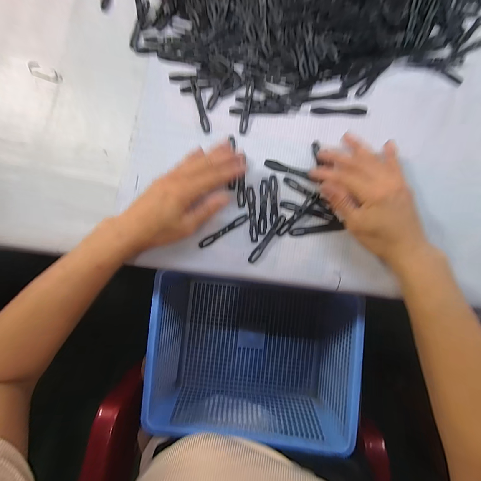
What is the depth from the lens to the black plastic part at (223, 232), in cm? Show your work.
Edge pixels: (198, 246), (248, 216)
Real size across the view ≈ 7.1 cm
Size in pixels = √((248 - 198)² + (246 - 216)²) = 58 px
Focal length ≈ 250 px
Distance = focal length · real size / size in pixels = 250 · 7.1 / 58 = 30.6 cm
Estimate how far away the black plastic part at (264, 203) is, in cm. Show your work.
Edge pixels: (264, 179), (262, 235)
Real size across the view ≈ 6.8 cm
Size in pixels = √((264 - 262)² + (235 - 179)²) = 56 px
Distance = focal length · real size / size in pixels = 250 · 6.8 / 56 = 30.4 cm
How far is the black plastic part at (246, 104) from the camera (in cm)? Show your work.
Edge pixels: (251, 80), (242, 134)
Real size across the view ≈ 6.9 cm
Size in pixels = √((251 - 242)² + (134 - 80)²) = 55 px
Distance = focal length · real size / size in pixels = 250 · 6.9 / 55 = 31.4 cm
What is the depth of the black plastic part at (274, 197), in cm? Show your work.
Edge pixels: (272, 175), (271, 226)
Real size across the view ≈ 6.3 cm
Size in pixels = √((272 - 271)² + (226 - 175)²) = 51 px
Distance = focal length · real size / size in pixels = 250 · 6.3 / 51 = 30.9 cm
